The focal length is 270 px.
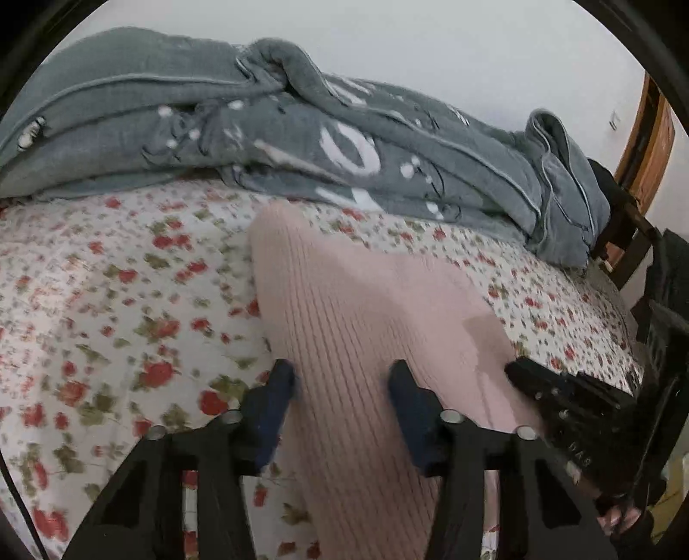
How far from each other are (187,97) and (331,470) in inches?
16.17

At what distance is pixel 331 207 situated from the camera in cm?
35.4

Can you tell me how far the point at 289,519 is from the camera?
0.328ft

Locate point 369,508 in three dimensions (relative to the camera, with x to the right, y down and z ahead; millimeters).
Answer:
(11, 80, 78)

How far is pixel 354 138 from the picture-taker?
1.023 ft

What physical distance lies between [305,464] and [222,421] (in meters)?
0.044

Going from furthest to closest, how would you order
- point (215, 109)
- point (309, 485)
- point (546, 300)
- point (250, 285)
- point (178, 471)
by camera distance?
point (546, 300) > point (215, 109) > point (250, 285) > point (309, 485) > point (178, 471)

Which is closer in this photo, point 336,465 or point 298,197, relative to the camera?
point 336,465

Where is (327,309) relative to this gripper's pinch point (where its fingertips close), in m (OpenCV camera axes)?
(-0.007, -0.029, 0.015)

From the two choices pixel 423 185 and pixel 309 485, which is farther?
pixel 423 185

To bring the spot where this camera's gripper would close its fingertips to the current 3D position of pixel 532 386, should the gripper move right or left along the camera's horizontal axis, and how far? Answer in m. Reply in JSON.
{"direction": "right", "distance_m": 0.146}

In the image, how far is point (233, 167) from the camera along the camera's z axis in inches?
12.60

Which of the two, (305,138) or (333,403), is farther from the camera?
(305,138)

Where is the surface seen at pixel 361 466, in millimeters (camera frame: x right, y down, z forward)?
(9, 65, 89)

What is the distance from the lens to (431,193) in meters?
0.380

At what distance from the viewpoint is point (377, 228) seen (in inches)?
13.68

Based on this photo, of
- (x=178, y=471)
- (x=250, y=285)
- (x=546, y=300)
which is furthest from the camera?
(x=546, y=300)

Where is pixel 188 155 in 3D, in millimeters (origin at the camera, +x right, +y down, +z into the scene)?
(-200, -191, 272)

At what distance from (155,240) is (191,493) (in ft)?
0.792

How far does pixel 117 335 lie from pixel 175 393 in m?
0.070

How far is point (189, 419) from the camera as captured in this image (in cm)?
12.7

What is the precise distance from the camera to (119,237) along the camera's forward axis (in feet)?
0.701

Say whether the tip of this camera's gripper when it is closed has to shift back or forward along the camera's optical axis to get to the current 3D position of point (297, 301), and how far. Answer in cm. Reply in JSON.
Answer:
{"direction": "forward", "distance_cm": 2.0}

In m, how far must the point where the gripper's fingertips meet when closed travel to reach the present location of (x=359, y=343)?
0.016

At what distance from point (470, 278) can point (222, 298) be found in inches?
11.67

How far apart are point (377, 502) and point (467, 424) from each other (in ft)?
0.157

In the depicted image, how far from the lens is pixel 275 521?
98 mm
